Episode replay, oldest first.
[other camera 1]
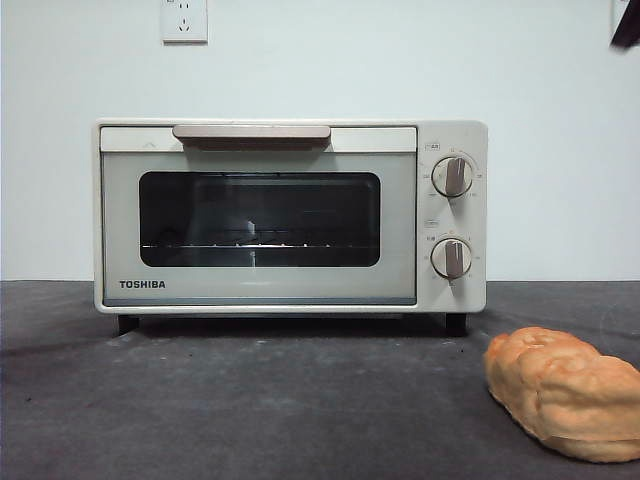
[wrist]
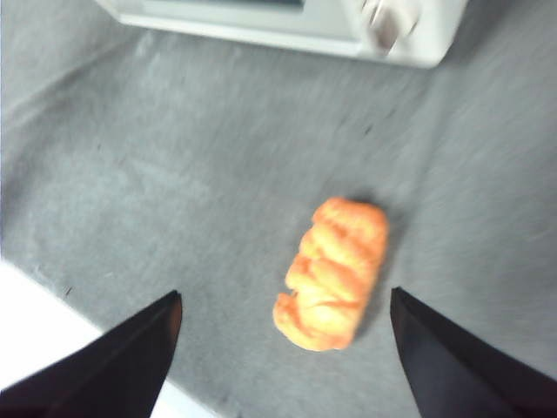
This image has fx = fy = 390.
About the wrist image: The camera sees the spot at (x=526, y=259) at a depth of 0.257 m.
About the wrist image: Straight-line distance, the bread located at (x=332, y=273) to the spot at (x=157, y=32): 0.361 m.
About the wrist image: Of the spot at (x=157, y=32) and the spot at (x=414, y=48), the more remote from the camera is the spot at (x=157, y=32).
